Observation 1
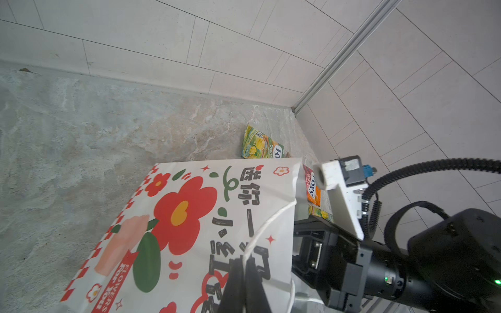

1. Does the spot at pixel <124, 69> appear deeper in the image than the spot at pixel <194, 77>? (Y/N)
N.
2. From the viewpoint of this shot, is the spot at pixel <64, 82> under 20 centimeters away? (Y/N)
N.
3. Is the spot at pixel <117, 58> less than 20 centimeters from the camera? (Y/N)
N.
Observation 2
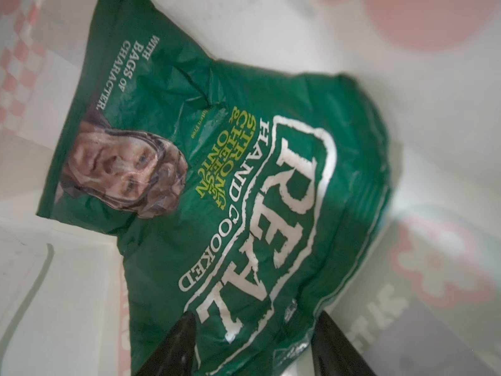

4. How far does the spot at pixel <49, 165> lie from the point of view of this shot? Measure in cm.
15.0 centimeters.
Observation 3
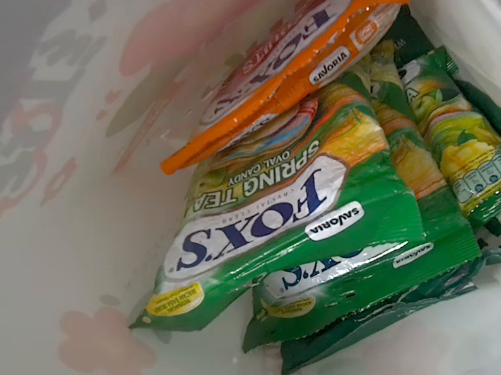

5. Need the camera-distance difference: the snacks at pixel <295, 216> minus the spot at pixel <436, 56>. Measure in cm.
-9.2 centimeters.
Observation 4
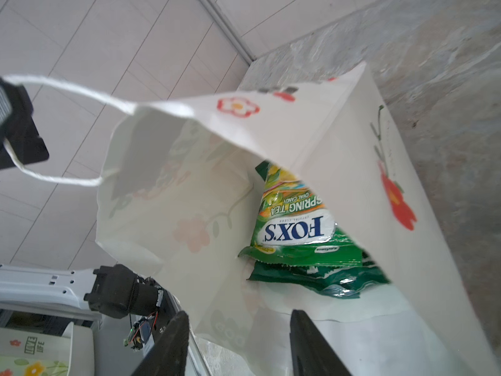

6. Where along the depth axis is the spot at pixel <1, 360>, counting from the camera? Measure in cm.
47.1 centimeters.
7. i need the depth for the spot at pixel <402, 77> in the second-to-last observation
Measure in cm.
26.8 centimeters.
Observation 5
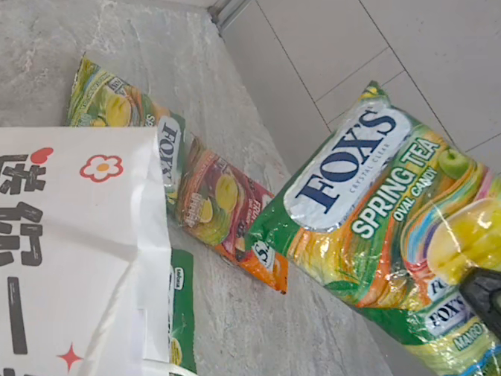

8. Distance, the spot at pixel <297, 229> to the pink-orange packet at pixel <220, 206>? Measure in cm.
28.2 centimeters.
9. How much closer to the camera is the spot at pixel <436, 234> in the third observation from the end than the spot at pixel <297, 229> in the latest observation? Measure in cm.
17.1 centimeters.
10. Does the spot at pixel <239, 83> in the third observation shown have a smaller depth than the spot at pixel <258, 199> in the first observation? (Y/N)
N.
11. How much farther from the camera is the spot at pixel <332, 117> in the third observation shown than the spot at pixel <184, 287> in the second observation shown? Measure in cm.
7.0 centimeters.
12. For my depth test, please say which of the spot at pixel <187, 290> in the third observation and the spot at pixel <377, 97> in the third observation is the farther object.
The spot at pixel <377, 97> in the third observation.
